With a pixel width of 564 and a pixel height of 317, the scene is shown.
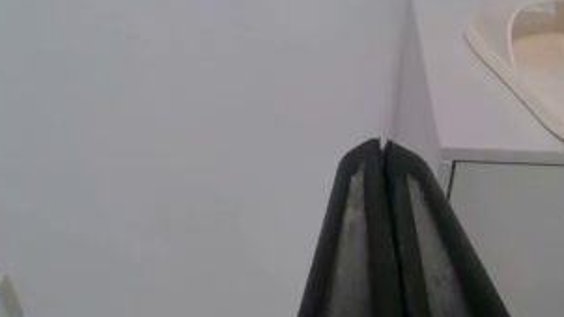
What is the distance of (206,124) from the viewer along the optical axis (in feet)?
1.956

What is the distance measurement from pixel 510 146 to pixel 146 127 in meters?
0.392

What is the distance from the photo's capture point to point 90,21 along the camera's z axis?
1.792ft

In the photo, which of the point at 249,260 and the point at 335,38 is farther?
the point at 249,260

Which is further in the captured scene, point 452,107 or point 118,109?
point 118,109

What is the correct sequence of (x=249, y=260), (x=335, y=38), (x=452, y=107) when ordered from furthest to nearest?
(x=249, y=260) → (x=335, y=38) → (x=452, y=107)

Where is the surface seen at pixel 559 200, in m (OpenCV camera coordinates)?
(0.150, 0.023, 0.316)

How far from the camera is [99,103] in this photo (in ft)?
1.942

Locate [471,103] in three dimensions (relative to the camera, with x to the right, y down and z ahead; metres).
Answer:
(0.107, -0.031, 0.336)

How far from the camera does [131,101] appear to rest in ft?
1.933

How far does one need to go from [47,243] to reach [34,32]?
26.0cm

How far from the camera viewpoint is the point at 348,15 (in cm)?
52.5

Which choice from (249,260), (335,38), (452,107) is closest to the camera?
(452,107)

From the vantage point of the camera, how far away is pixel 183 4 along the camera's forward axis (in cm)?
53.0

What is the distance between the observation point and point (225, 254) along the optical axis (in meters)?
0.694

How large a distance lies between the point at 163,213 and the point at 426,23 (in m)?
0.364

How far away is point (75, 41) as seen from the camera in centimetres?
55.8

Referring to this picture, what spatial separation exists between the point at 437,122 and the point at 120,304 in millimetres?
560

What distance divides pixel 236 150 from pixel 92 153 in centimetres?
14.6

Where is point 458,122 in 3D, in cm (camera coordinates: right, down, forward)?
(9.5, -2.0, 31.9)

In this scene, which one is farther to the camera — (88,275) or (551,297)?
(88,275)

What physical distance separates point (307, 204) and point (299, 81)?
143 mm

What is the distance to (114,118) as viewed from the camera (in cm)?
60.0
